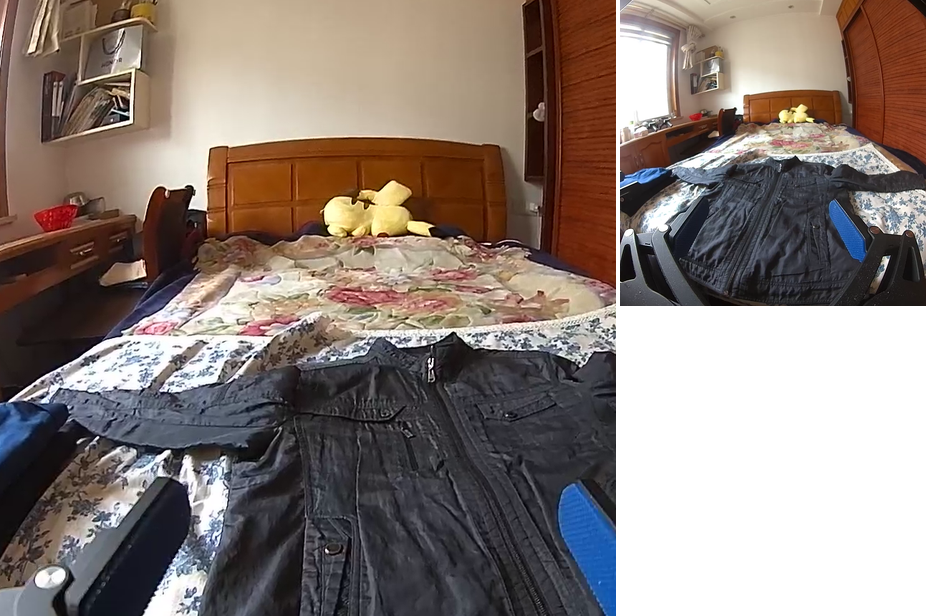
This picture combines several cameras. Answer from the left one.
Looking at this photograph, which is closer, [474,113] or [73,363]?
[73,363]

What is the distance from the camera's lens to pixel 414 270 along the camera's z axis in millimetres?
1551

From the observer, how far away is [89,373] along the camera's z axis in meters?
0.78

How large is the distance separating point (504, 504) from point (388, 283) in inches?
42.12

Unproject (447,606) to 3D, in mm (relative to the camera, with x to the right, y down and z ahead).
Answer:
(92, 209, 245)

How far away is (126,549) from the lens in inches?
3.03

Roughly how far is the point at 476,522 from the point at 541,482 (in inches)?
3.96

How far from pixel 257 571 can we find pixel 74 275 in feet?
5.60

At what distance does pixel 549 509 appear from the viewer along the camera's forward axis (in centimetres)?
33.9

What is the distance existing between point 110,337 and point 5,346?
50.8 centimetres

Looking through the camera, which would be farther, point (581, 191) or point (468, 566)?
point (581, 191)

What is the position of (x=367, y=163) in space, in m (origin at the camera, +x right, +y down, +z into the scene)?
(0.265, -0.701, 2.028)

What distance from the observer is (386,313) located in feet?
3.43

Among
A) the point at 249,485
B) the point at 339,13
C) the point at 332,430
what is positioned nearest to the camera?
the point at 249,485

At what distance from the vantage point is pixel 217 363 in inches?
31.48

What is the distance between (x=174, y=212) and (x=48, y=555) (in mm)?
1385

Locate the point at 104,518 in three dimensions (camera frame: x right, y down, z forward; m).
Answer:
(-0.223, 0.211, 0.391)

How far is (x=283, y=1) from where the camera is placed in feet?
6.17

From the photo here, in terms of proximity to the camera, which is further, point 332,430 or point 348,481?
point 332,430

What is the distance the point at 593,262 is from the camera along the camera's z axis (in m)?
1.40

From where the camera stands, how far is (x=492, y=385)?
24.69 inches

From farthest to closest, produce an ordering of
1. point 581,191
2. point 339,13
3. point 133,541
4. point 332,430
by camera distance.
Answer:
point 339,13 > point 581,191 > point 332,430 > point 133,541

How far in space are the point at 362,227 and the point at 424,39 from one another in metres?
1.10
